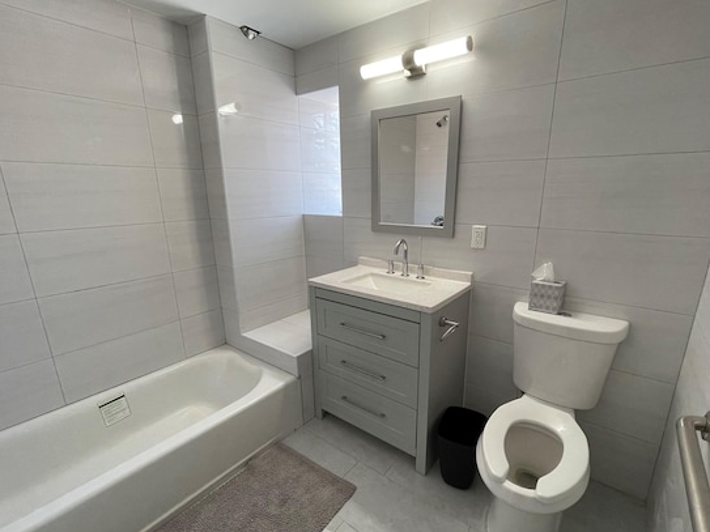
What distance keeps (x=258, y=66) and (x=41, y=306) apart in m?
1.70

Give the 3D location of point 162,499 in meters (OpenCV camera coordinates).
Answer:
(-0.81, 1.00, 1.40)

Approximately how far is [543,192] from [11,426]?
105 inches

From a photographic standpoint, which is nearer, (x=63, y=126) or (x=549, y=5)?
(x=549, y=5)

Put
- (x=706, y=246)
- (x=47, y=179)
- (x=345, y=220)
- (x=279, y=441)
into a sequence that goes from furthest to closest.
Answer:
(x=345, y=220)
(x=279, y=441)
(x=47, y=179)
(x=706, y=246)

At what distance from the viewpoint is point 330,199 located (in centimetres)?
250

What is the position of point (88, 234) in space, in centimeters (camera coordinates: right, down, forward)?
(-132, -15, 171)

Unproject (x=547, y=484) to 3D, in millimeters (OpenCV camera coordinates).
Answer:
(615, 698, 1014)

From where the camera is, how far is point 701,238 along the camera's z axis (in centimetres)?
117

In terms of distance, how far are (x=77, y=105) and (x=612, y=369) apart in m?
2.70

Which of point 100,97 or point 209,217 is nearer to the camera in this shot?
point 100,97

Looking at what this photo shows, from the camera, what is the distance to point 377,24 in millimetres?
1838

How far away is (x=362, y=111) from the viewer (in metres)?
1.98

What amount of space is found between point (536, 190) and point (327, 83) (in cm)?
139

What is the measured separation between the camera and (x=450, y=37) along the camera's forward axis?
5.34 feet

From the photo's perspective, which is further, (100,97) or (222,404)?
(222,404)

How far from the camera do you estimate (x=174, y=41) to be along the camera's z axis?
191 cm

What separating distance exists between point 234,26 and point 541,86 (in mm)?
1634

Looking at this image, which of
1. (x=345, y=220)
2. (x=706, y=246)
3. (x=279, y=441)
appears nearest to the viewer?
(x=706, y=246)

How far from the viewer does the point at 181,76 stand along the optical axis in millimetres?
1957

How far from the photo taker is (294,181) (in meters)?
2.37

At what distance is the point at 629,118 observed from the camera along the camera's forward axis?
4.10 feet

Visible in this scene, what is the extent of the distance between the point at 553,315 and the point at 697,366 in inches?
18.0
